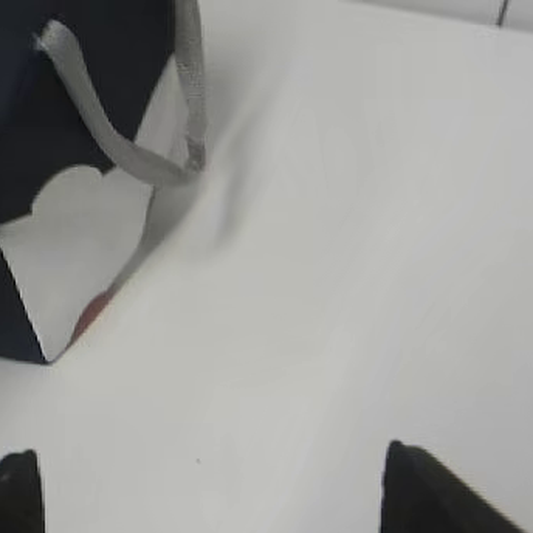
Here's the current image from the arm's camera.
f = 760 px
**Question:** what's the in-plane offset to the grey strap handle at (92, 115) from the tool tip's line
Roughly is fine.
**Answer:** Left 0.05 m, then up 0.03 m

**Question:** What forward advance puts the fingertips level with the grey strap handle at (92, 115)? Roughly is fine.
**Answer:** Roughly 0.25 m

